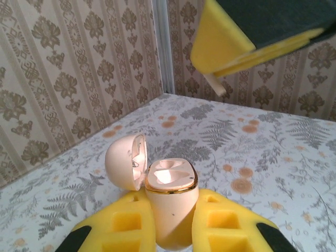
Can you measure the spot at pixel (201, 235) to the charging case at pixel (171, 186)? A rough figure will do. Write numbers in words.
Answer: Two centimetres
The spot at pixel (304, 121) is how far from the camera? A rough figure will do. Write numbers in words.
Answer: Fifty-seven centimetres
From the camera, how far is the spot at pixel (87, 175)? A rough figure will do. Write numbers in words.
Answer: Forty-seven centimetres
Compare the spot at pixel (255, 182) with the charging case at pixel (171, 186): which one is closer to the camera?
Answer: The charging case at pixel (171, 186)
